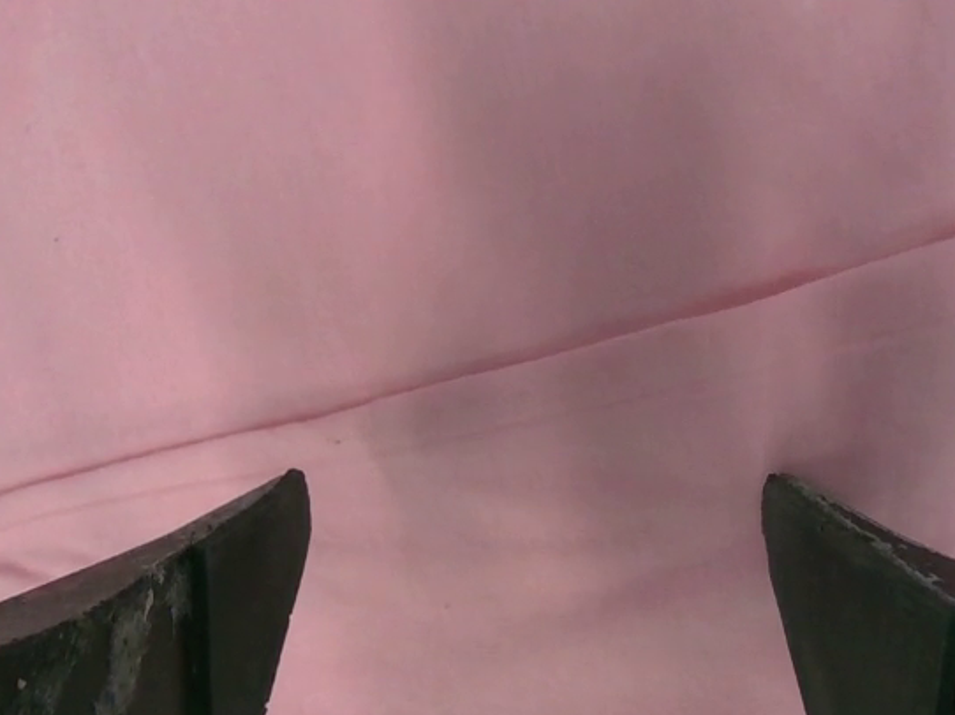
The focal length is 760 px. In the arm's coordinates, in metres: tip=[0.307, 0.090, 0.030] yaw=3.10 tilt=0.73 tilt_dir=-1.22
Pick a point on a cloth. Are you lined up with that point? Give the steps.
Cloth: at (541, 242)
Where the gripper would land, going straight down: (563, 466)
Error right in the image: about -0.005 m
Error up in the image: about 0.048 m
Image right, in the arm's axes = (cos(yaw), sin(yaw)) = (cos(3.10), sin(3.10)) = (-0.999, 0.042)
Image up, in the arm's axes = (-sin(yaw), cos(yaw)) = (-0.042, -0.999)
Move = error right * image right + error up * image up = -0.005 * (-0.999, 0.042) + 0.048 * (-0.042, -0.999) = (0.003, -0.048) m
Target = tip + move = (0.307, 0.090) + (0.003, -0.048) = (0.310, 0.042) m
Length of the move = sqrt(0.003^2 + (-0.048)^2) = 0.048 m
Lined up (within 0.02 m)? 0.048 >= 0.02, so no
